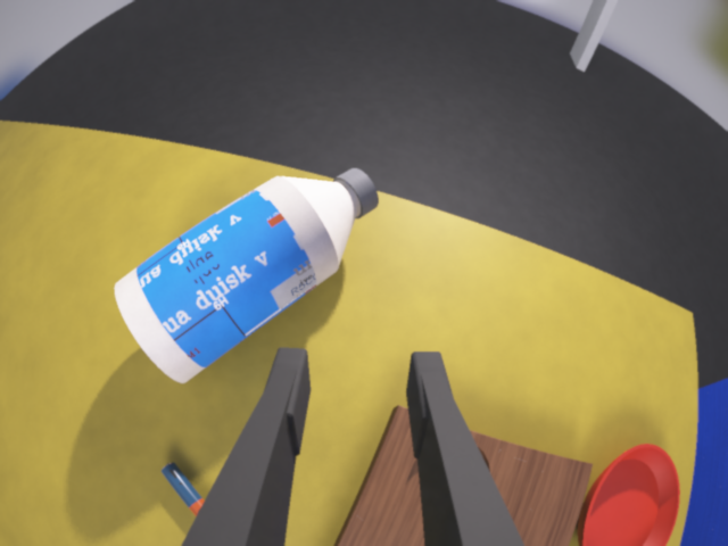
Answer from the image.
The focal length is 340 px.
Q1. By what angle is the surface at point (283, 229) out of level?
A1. 26 deg

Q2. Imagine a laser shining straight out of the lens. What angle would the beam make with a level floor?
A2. 62 deg

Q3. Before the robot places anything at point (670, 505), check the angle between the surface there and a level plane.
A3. 65 deg

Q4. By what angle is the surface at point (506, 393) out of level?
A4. 0 deg

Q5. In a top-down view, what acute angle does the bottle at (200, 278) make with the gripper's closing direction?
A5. 42 deg

